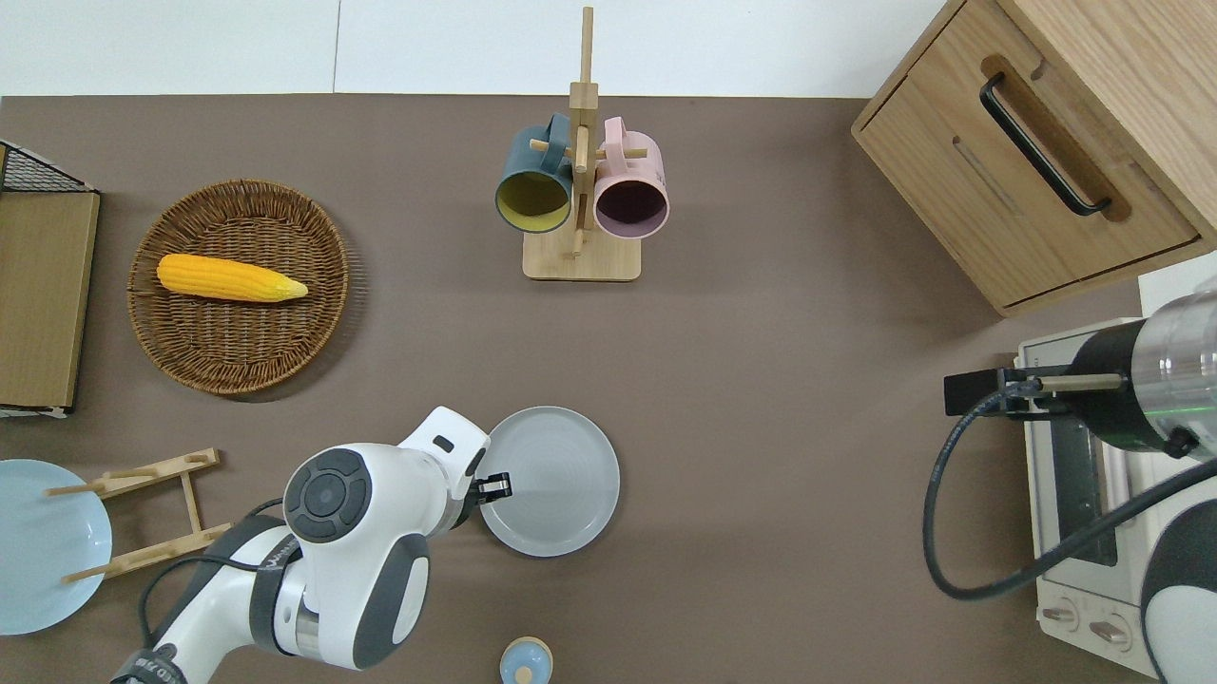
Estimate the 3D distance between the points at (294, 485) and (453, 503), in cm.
16.3
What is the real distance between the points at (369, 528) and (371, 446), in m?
0.070
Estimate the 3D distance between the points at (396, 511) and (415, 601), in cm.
9.1
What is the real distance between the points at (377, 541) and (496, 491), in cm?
24.7
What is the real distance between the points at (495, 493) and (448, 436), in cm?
13.7
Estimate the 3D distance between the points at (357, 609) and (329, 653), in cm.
4.0
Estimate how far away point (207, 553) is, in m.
0.530
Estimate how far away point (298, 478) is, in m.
0.500
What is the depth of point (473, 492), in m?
0.698
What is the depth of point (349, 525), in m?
0.482
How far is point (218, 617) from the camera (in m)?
0.510
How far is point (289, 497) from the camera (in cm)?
49.5
